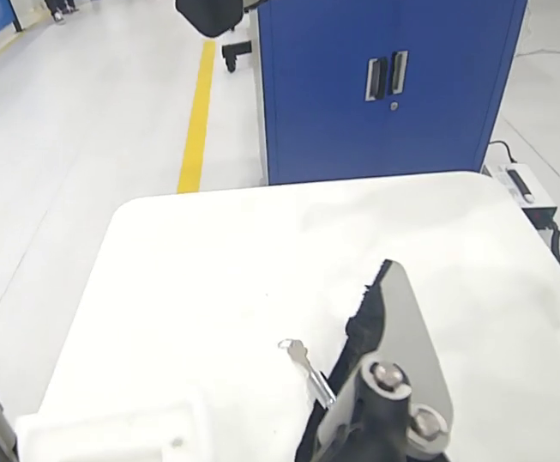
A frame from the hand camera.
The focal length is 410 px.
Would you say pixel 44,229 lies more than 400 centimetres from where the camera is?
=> no
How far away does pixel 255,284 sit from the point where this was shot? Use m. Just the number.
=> 0.555
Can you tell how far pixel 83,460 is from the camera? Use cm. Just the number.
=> 34.7
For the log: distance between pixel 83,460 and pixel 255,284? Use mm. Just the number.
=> 294
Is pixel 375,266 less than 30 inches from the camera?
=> yes
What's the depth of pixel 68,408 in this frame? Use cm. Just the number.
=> 41.3
